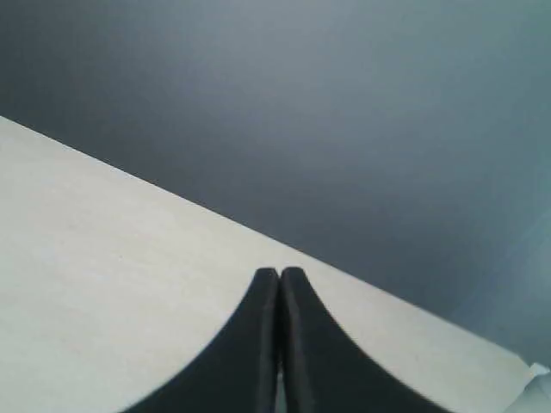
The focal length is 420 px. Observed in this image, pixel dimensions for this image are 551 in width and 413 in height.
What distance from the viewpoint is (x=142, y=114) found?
3.178 feet

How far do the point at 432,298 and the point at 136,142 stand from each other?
3.300 feet

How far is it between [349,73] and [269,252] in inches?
19.39

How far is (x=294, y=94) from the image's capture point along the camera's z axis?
1000 millimetres

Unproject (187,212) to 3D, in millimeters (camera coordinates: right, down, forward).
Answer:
(-145, 43, 710)

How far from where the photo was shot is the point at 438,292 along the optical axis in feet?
4.398

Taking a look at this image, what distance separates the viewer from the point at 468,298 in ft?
4.557

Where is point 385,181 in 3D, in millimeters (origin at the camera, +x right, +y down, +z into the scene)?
(299, -15, 1140)

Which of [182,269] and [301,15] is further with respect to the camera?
[301,15]

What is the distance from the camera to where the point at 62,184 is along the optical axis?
581 mm

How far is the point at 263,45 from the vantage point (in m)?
0.942

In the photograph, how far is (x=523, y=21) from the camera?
1008 mm

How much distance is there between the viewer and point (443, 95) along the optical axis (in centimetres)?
105.8

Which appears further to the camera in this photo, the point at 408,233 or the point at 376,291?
the point at 408,233

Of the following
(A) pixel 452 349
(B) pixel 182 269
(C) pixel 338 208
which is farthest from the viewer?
(C) pixel 338 208

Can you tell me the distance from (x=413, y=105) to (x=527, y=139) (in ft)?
1.178

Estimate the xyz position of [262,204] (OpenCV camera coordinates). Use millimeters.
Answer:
(-31, 45, 1113)

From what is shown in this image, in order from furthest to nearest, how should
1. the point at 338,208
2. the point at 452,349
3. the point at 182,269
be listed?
the point at 338,208, the point at 452,349, the point at 182,269

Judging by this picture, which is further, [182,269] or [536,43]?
[536,43]

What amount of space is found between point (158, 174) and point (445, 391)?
74.9cm

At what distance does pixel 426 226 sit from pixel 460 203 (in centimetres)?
11.2

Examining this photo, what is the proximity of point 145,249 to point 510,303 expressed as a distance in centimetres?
134.0

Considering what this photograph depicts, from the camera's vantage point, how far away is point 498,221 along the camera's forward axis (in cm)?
126.0
